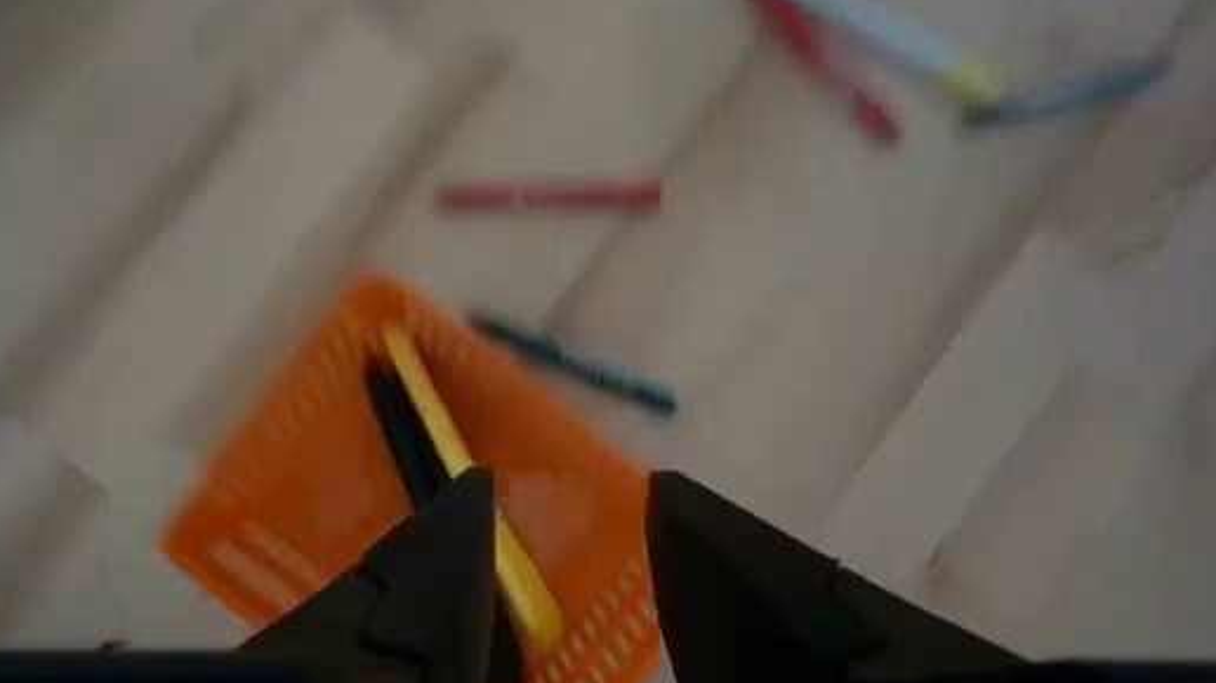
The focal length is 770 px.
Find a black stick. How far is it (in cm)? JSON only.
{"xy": [404, 432], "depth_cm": 28.5}
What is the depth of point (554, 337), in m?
0.301
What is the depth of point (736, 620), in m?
0.076
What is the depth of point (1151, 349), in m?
0.317
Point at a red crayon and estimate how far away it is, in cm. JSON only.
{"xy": [550, 194], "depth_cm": 29.9}
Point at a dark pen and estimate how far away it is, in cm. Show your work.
Position in the image: (576, 363)
Edge pixels: (468, 317), (678, 407)
Size in the image = sqrt((678 - 468)**2 + (407 - 317)**2) = 228 px
Actual size ~ 8.9 cm
Depth = focal length * actual size / size in the image = 770 * 8.9 / 228 = 30.1 cm
